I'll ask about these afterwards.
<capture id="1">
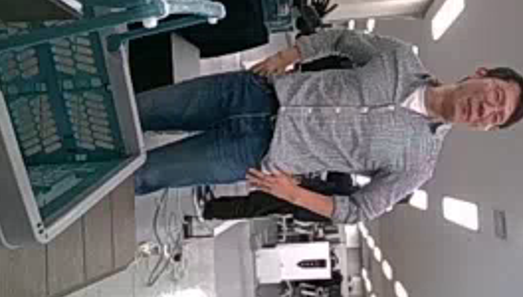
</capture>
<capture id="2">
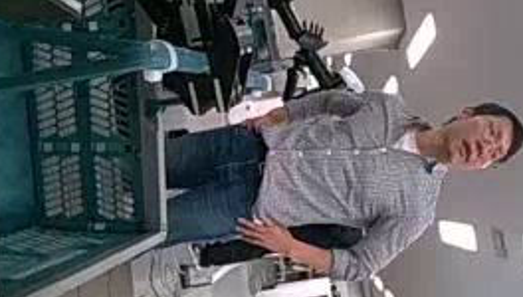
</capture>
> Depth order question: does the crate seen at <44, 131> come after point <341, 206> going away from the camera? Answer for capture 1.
No
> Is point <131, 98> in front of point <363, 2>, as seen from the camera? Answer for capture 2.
Yes
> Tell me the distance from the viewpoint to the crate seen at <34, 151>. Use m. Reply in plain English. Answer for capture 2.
Seen from the camera, the crate seen at <34, 151> lies at a depth of 0.50 meters.
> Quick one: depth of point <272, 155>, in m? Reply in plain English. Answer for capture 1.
Point <272, 155> has a depth from the camera of 1.33 meters.
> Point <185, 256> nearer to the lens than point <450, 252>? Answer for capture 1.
Yes
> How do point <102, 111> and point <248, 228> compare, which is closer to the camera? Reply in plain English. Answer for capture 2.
Comparing point <102, 111> with point <248, 228>, the nearer to the camera is point <102, 111>.
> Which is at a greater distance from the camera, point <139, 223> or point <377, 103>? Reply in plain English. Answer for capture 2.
In terms of distance to the camera, between point <139, 223> and point <377, 103> the larger belongs to point <377, 103>.
